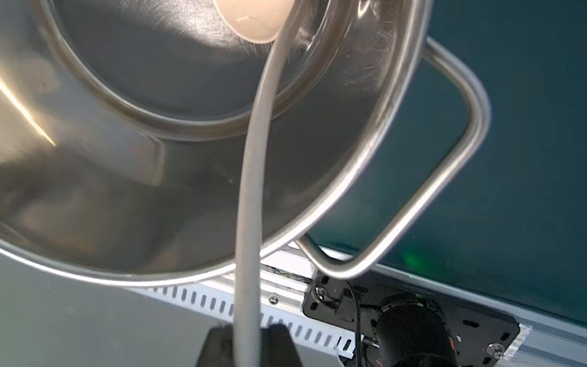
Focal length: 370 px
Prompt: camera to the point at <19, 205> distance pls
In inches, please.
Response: 7.7 in, roughly.

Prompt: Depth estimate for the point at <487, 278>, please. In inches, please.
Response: 15.6 in, roughly.

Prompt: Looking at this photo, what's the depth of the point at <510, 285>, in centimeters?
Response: Maybe 39.8 cm.

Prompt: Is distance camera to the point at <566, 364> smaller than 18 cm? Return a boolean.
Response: false

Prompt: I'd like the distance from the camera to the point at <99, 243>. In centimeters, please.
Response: It's roughly 20.1 cm from the lens.

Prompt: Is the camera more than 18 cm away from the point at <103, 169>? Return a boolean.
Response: true

